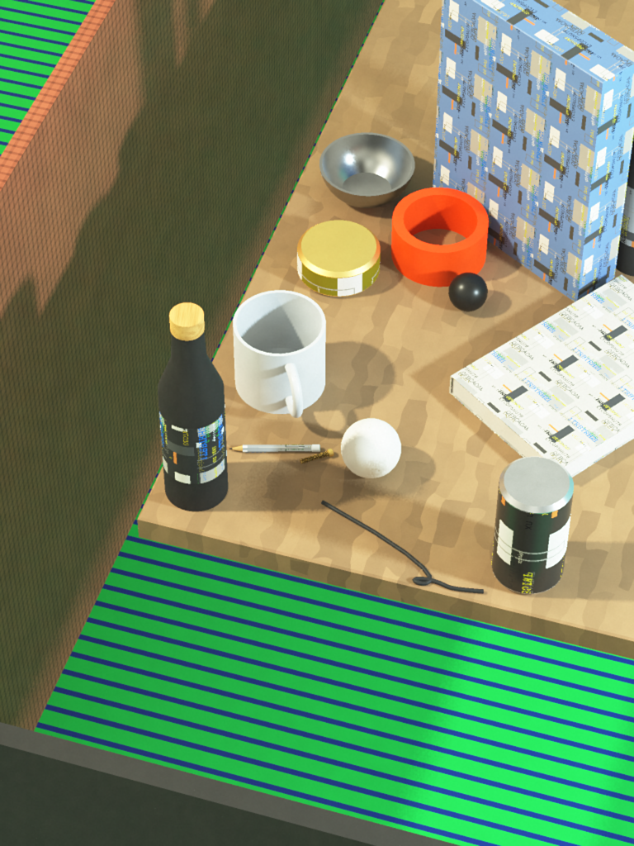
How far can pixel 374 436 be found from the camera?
2164 mm

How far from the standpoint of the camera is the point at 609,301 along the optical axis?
232.8 cm

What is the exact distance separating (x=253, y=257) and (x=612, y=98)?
1244mm

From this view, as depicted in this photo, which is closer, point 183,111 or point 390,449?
point 390,449

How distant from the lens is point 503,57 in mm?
2241

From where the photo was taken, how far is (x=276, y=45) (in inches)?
126.72

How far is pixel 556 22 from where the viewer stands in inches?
86.91

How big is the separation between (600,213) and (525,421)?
0.757ft

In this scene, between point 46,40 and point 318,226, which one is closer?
point 318,226

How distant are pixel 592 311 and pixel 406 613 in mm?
751

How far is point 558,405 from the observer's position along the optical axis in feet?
7.325

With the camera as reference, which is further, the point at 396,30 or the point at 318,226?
the point at 396,30

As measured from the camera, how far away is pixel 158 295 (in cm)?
293.8

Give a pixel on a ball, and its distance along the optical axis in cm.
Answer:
[371,448], 216.2 cm

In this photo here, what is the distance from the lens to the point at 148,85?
270.1 centimetres

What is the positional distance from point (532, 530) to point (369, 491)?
0.690ft

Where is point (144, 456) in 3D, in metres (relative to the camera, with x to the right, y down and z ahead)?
(-0.227, 0.044, 3.040)

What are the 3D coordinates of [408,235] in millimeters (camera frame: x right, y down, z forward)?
(93, -190, 2359)
